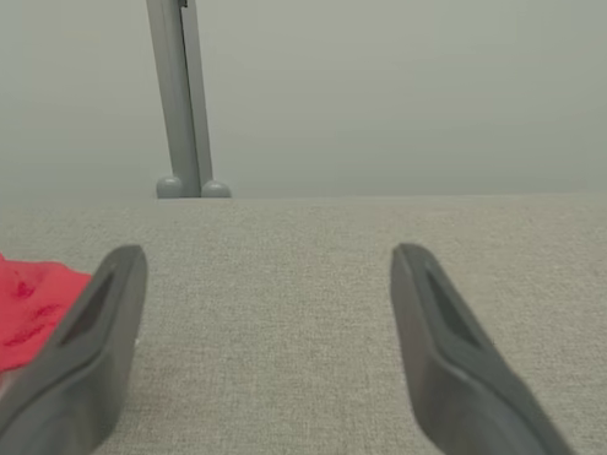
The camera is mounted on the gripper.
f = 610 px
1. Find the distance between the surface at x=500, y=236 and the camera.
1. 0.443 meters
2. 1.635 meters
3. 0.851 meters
1
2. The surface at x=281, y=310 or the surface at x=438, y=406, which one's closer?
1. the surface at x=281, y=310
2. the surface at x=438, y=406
2
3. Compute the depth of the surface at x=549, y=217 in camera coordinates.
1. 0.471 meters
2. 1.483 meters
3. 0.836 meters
1
